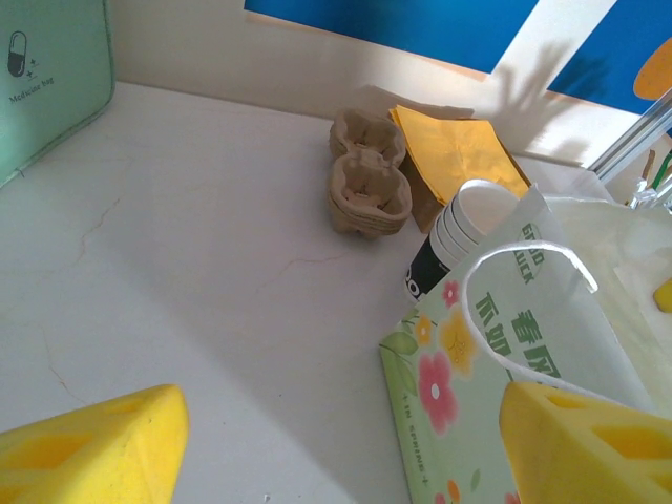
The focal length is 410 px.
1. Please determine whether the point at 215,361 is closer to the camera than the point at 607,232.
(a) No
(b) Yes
(a)
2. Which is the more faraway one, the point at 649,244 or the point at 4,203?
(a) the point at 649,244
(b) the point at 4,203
(b)
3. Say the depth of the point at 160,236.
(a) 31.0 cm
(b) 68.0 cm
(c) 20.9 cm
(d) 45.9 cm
(d)
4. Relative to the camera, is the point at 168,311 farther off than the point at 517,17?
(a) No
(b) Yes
(a)
